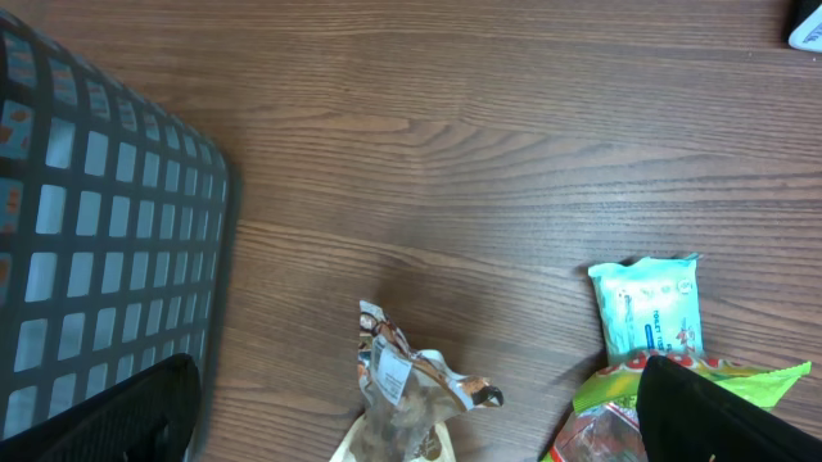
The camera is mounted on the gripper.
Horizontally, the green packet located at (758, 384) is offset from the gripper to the right.
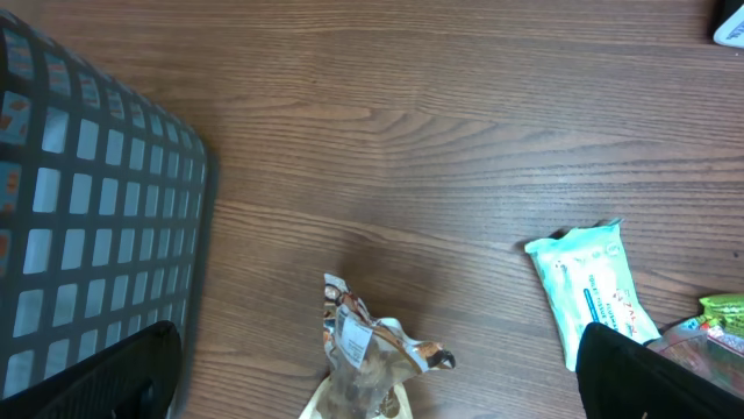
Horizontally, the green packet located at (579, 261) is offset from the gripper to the right.
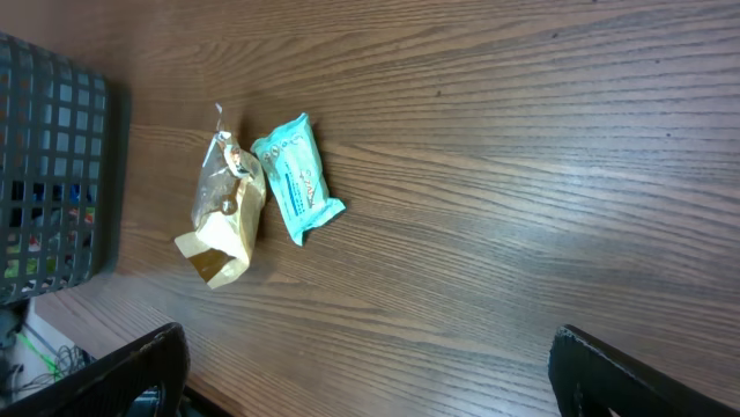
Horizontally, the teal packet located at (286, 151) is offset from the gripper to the left.
